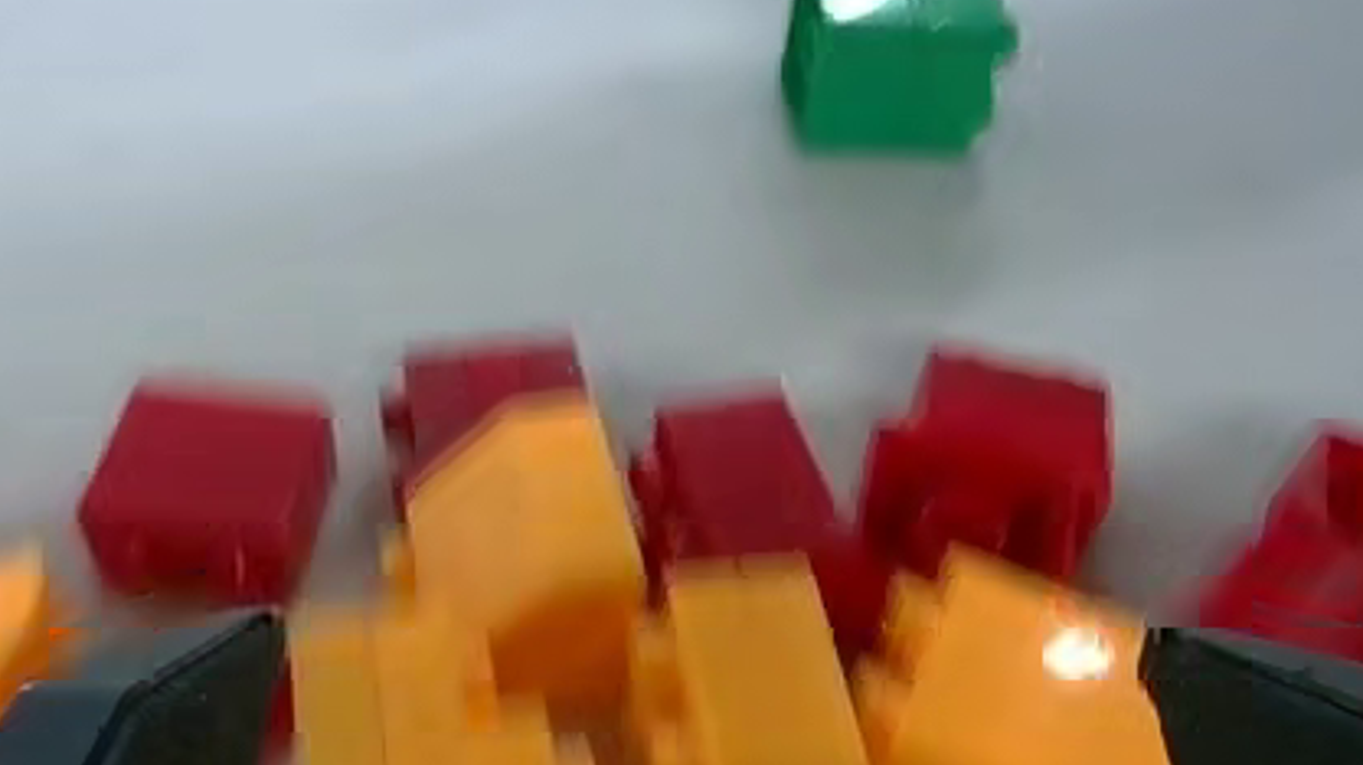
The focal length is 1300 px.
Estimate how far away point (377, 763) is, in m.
0.141
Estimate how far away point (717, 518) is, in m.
0.174
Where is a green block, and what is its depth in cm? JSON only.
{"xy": [903, 34], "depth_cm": 24.2}
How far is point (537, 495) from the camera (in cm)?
16.7
